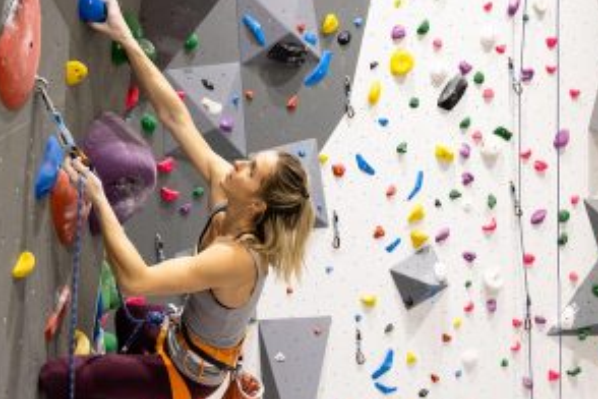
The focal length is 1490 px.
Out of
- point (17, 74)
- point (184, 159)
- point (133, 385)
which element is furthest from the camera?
point (184, 159)

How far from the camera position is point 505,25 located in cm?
458

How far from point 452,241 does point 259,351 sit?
0.71 metres

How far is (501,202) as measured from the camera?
4646 mm

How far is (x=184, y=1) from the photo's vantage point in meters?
4.05

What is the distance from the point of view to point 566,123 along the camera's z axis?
472cm

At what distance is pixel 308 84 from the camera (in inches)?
169

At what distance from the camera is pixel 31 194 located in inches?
116

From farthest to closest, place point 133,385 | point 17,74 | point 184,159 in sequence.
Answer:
point 184,159 → point 133,385 → point 17,74

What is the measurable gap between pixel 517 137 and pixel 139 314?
1618 mm

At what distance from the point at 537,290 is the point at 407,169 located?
637mm

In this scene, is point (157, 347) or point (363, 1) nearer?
point (157, 347)

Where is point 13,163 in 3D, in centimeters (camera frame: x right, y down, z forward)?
(-54, -7, 283)

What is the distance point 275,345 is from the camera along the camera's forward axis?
4.33 metres

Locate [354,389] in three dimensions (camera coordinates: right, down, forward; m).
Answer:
(0.17, 0.57, 4.47)

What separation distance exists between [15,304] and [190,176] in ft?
4.21

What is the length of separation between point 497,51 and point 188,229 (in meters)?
1.14

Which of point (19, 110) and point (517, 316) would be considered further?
point (517, 316)

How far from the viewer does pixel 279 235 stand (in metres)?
3.11

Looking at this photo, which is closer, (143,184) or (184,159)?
(143,184)

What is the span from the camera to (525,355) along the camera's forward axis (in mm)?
4751

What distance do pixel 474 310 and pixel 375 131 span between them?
677 millimetres

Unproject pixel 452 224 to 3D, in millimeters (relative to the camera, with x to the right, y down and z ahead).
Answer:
(470, 78, 4560)
